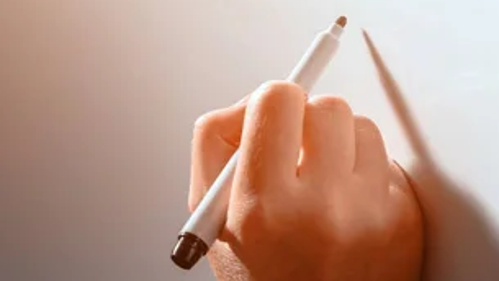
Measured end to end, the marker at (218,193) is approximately 12.0 cm.
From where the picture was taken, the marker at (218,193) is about 63.0 cm away.
